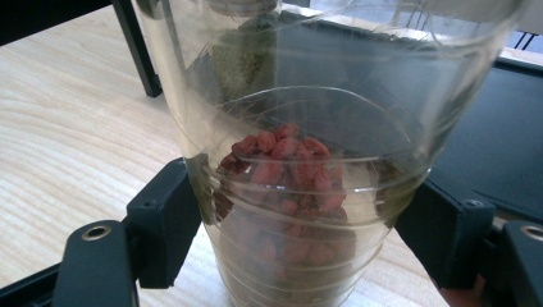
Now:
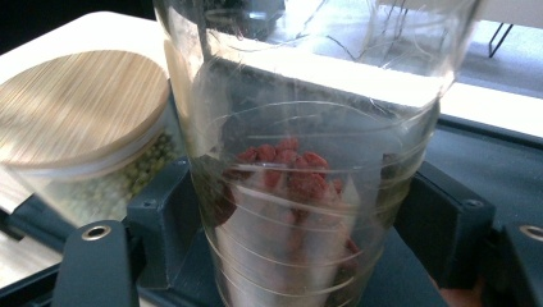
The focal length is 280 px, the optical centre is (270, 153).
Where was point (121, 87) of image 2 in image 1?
out of view
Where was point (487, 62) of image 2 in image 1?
hidden
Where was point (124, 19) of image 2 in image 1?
out of view
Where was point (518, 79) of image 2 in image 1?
hidden
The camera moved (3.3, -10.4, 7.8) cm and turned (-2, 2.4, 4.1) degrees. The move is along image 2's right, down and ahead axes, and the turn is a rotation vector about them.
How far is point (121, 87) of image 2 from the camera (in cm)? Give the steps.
Match in image 1: out of view, so can't triangulate
Estimated depth ≈ 10.8 cm
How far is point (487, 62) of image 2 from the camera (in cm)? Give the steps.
Match in image 1: hidden, so can't triangulate
Estimated depth ≈ 154.3 cm
